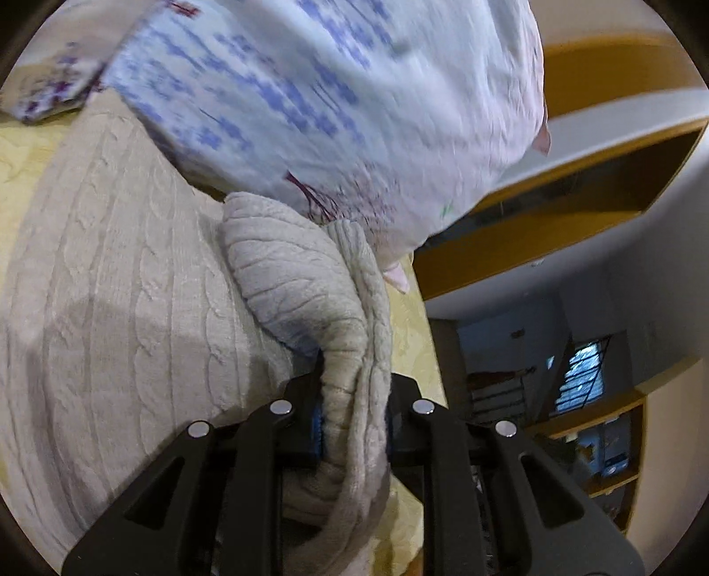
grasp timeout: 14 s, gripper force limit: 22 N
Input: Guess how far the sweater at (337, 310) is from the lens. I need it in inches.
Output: I'd estimate 4.0 inches.
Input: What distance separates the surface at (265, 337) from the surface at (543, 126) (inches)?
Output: The distance is about 18.4 inches.
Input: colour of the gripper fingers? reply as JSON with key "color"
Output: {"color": "black"}
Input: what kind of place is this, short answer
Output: Indoors, a room with wall shelves
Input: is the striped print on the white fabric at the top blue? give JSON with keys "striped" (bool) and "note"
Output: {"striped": false, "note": "The print is floral, not striped; many of the flowers are blue."}
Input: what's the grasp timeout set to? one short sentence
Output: The grasp timeout is 14 s.
